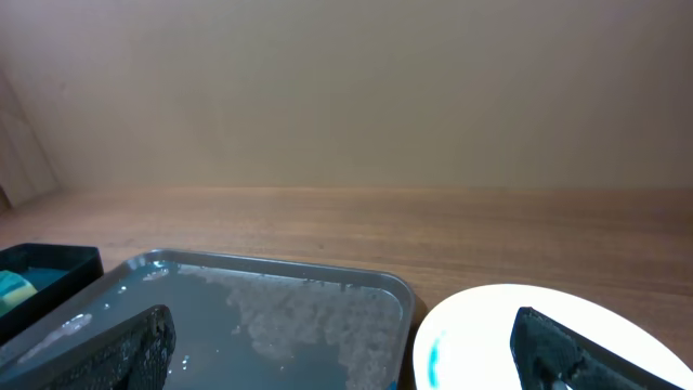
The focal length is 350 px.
[request] What's the depth to pixel <656, 230>? In cm, please. Format: JSON
[reply] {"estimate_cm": 42.4}
[request] Please estimate how far pixel <168, 210> lies from pixel <502, 238>. In cm, please. Format: JSON
[reply] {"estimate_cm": 58.6}
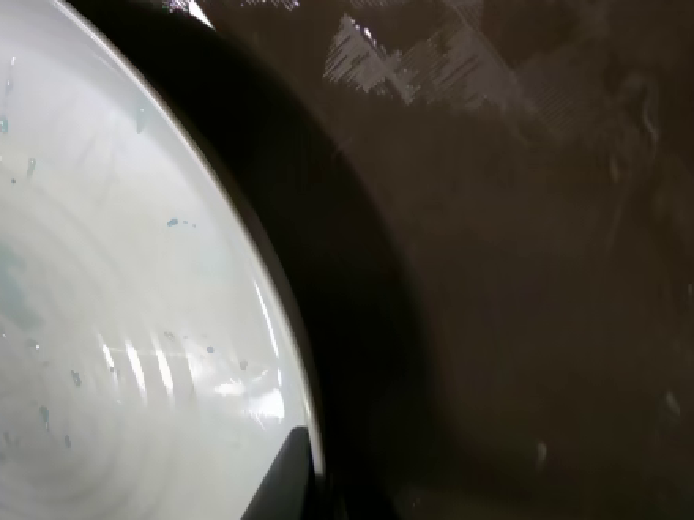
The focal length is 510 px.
[request] What's the depth to pixel <641, 500>? In cm, please. Format: JSON
[reply] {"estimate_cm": 8.7}
[request] Please estimate how far pixel <122, 394> lies from pixel <647, 273>. In cm, please. Format: JSON
[reply] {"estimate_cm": 10.5}
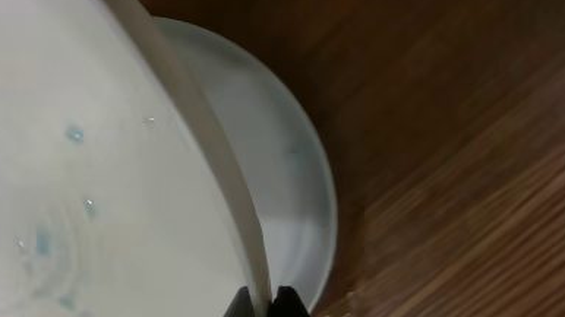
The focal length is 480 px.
[request] What's the depth to pixel <521, 234>? In cm, please. Format: JSON
[reply] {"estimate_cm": 21.9}
[request] Please estimate how far pixel <201, 57> lies from pixel <521, 234>. In cm, please. Format: JSON
[reply] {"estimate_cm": 16.7}
